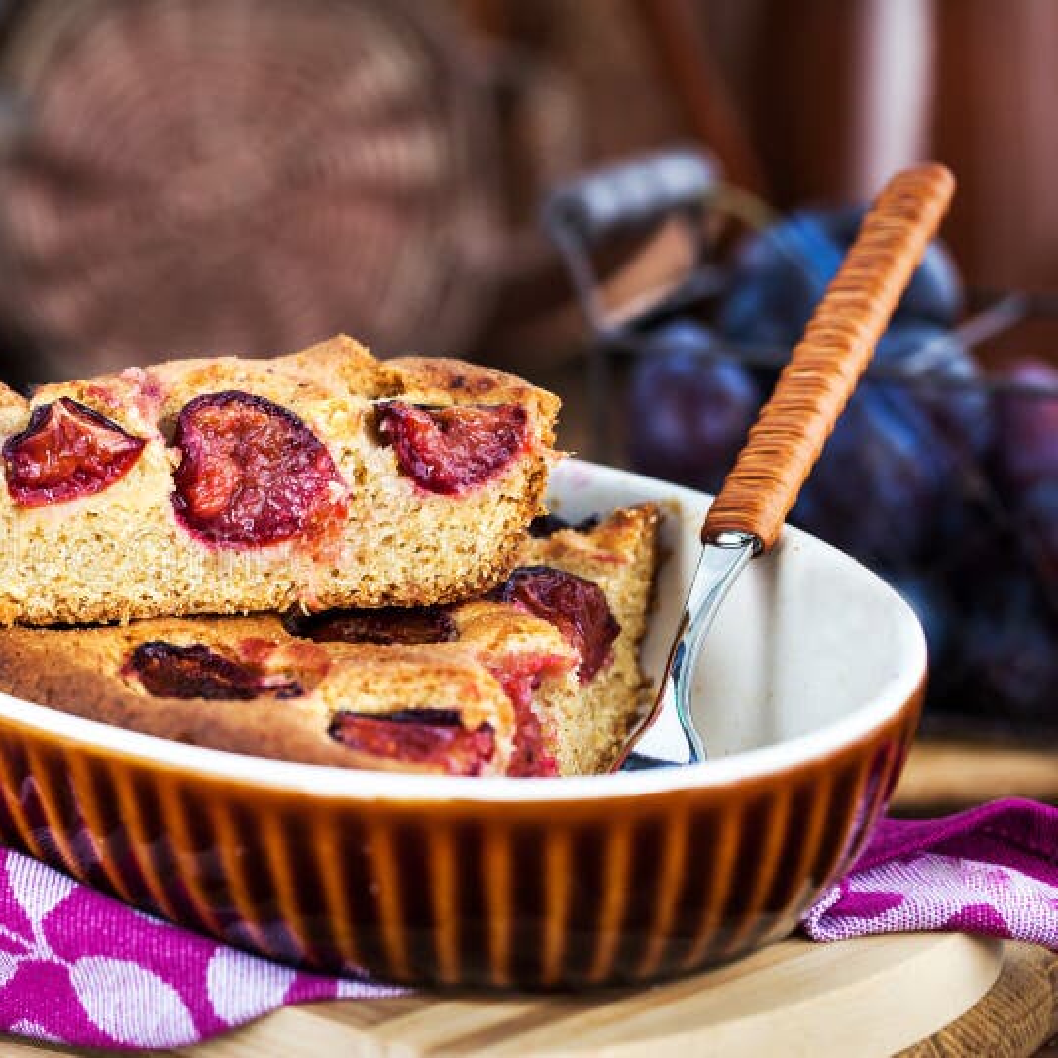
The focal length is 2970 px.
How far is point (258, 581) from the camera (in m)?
0.520
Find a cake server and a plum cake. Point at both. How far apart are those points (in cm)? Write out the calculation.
Cake server: pixel (791, 438), depth ≈ 52.5 cm
Plum cake: pixel (349, 666), depth ≈ 49.2 cm
Offset across the image ≈ 8.8 cm
Depth offset = 52.5 − 49.2 = 3.3 cm
Straight-line distance = √(offset across the image² + depth offset²) = √(8.8² + 3.3²) = 9.4 cm
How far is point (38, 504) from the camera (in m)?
0.510
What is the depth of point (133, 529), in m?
0.516
